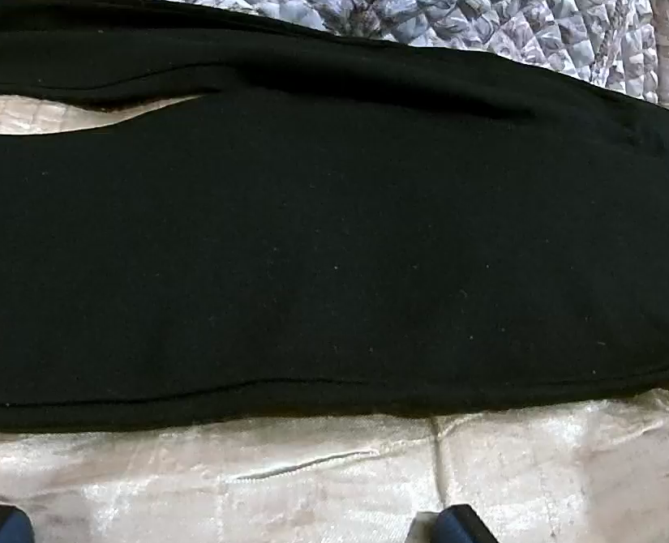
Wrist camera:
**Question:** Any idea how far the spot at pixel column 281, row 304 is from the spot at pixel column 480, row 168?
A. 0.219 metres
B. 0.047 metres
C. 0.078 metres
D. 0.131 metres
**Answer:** D

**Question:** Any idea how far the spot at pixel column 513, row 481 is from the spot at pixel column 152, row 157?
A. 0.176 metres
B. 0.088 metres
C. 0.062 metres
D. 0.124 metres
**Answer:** A

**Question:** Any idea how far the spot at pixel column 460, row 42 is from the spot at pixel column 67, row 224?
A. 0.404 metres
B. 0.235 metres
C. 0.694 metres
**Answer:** A

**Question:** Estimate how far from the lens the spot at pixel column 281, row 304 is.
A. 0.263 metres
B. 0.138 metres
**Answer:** B

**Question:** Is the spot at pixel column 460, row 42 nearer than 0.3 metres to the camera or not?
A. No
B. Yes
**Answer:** A

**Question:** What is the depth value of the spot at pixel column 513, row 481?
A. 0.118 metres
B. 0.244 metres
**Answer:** A

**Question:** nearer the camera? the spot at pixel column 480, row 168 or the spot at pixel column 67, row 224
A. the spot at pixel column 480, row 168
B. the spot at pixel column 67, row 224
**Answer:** B

